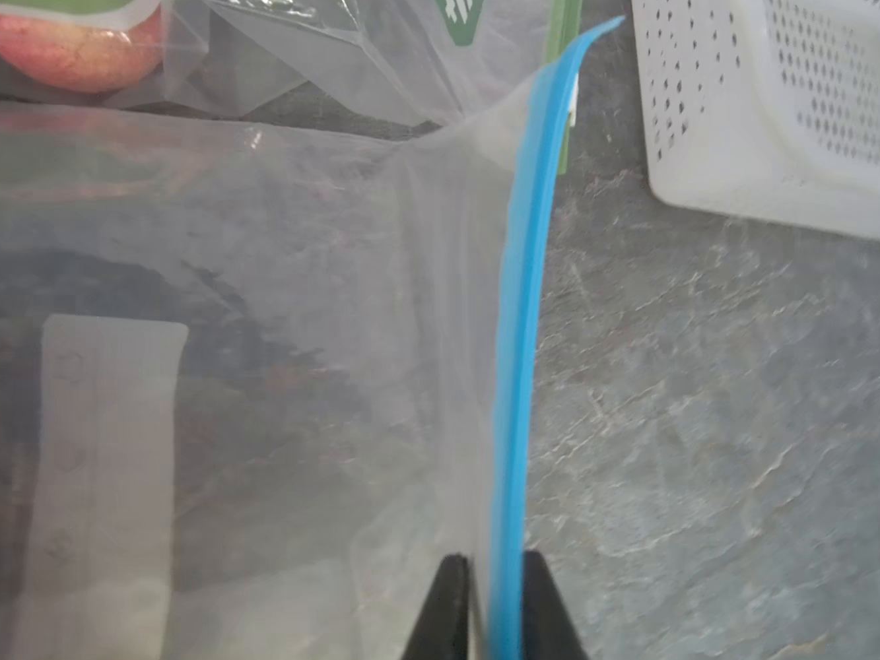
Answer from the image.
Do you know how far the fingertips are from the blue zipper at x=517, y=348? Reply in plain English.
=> The distance separating the blue zipper at x=517, y=348 from the fingertips is 52mm.
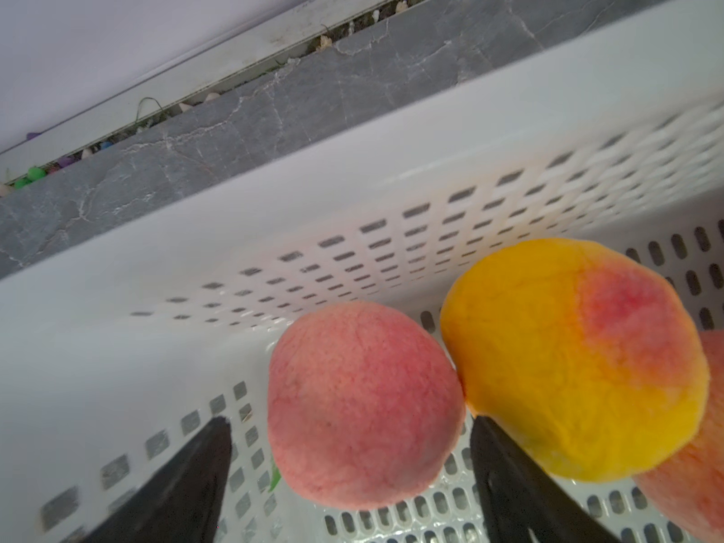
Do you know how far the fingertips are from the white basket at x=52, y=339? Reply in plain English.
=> The distance separating the white basket at x=52, y=339 from the fingertips is 84mm.
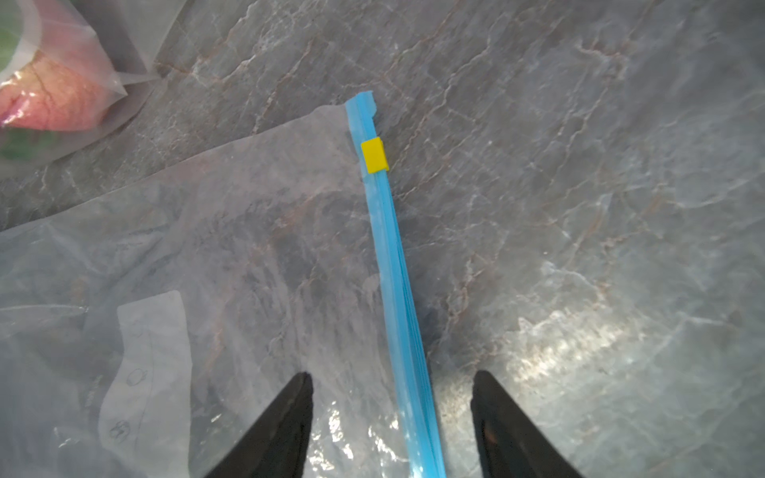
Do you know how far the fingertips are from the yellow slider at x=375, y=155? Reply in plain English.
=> The distance separating the yellow slider at x=375, y=155 from the fingertips is 91mm.
